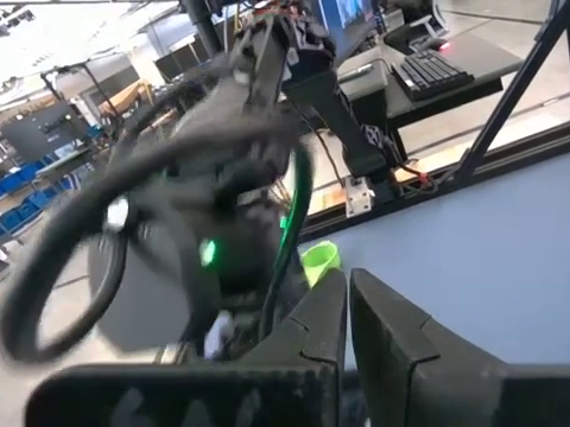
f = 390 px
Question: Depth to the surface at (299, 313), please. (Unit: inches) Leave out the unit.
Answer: 2.9

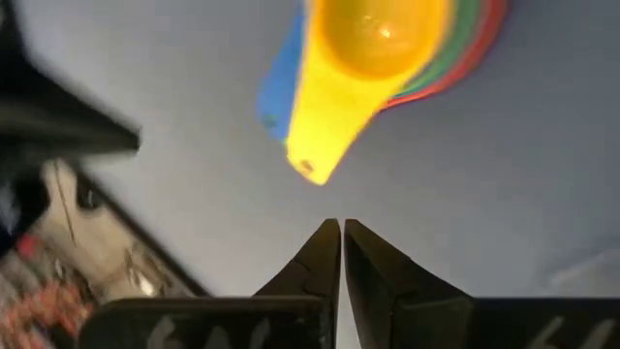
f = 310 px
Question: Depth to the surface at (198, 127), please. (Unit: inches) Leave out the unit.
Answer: 12.6

